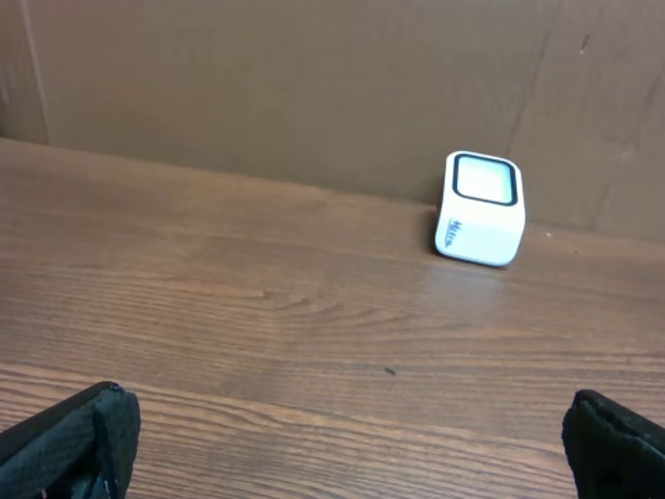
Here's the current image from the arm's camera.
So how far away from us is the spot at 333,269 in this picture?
45.1 centimeters.
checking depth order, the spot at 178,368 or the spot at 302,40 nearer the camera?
The spot at 178,368.
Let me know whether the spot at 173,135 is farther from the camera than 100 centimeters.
No.
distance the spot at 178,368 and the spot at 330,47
41.4 centimeters.
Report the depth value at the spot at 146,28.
56.5 centimeters.
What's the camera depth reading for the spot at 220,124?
61.3 centimeters.
